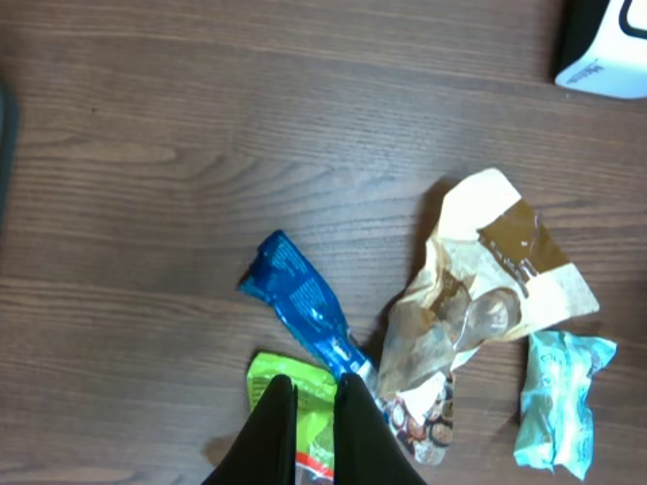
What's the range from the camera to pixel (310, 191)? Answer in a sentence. From where the picture was taken, pixel (310, 191) is about 37.9 cm away.
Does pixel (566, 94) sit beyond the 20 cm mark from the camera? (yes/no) yes
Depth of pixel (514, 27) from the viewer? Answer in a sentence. Pixel (514, 27) lies at roughly 38.7 cm from the camera.
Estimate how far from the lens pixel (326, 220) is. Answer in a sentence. From the lens, pixel (326, 220) is about 38.2 cm away.
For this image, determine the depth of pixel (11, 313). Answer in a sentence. In this image, the depth of pixel (11, 313) is roughly 36.1 cm.
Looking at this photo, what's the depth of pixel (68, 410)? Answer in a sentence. The depth at pixel (68, 410) is 37.1 cm.
